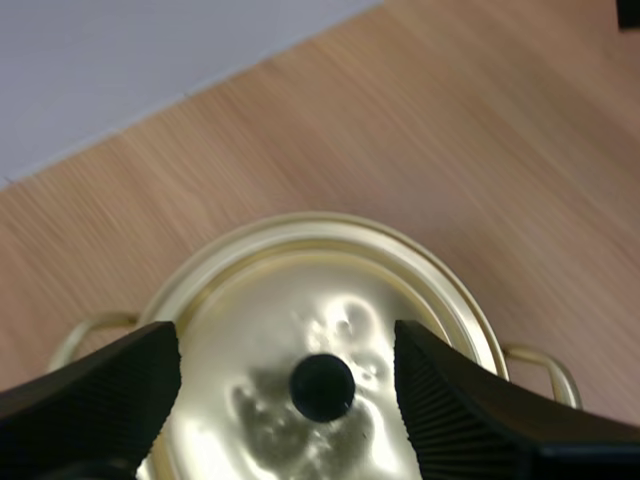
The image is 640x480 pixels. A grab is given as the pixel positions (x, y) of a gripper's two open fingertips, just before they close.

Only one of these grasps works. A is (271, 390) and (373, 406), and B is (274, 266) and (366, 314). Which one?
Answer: A

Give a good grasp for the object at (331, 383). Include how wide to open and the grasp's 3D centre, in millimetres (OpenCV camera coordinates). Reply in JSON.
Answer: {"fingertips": [[273, 361], [375, 418]], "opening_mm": 49, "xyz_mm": [-2, 64, 164]}

